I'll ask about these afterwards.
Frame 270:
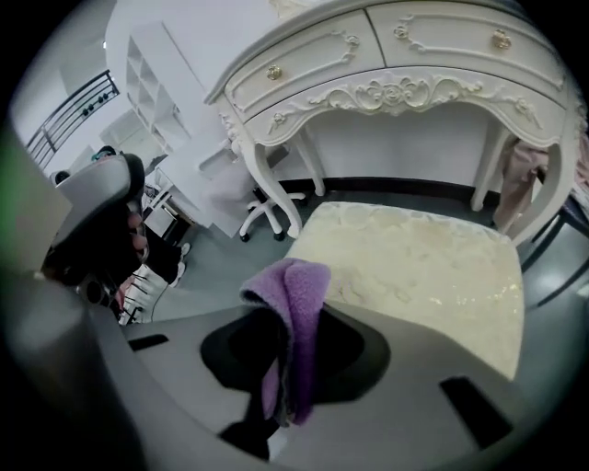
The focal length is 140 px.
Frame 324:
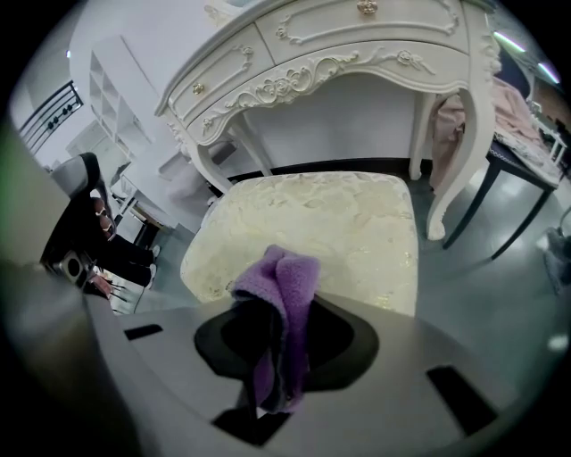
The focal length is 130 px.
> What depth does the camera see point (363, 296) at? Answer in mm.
93 mm.
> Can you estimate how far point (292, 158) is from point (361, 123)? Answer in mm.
470 mm.
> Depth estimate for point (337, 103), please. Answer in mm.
488 mm.
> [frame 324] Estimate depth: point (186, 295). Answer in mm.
750 mm.
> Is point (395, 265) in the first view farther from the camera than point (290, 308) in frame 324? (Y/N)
Y.
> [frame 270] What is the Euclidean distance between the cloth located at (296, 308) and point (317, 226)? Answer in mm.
146 mm.
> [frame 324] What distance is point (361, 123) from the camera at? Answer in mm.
526 mm.
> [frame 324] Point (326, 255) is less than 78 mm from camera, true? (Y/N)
N.
